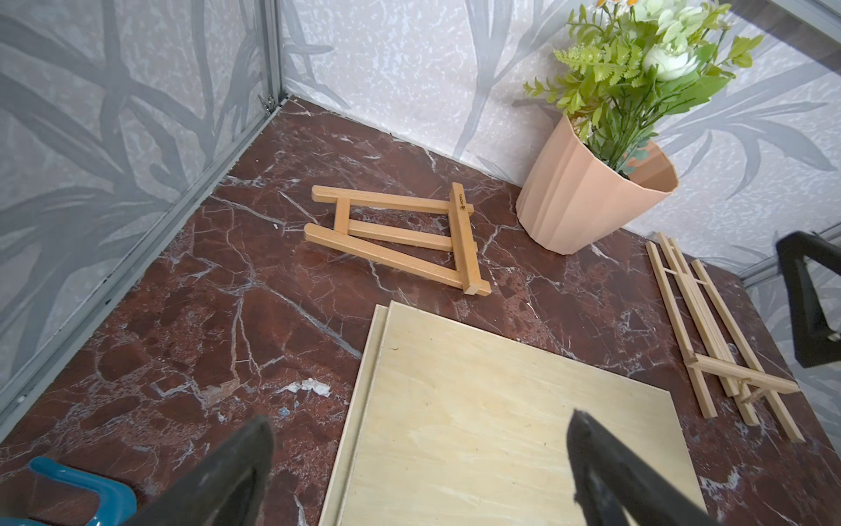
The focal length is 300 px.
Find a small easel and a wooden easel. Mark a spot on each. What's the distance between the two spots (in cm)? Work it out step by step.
Small easel: at (462, 278), depth ≈ 42.5 cm
Wooden easel: at (737, 377), depth ≈ 49.9 cm
Gap in the image plane ≈ 50.5 cm
Depth gap = 49.9 − 42.5 = 7.4 cm
Distance = √(gap in the image plane² + depth gap²) = √(50.5² + 7.4²) = 51.0 cm
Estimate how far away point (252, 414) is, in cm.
29.4
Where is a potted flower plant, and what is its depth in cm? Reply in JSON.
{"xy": [646, 62], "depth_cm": 33.8}
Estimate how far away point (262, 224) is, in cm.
40.6
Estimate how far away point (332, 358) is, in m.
0.346
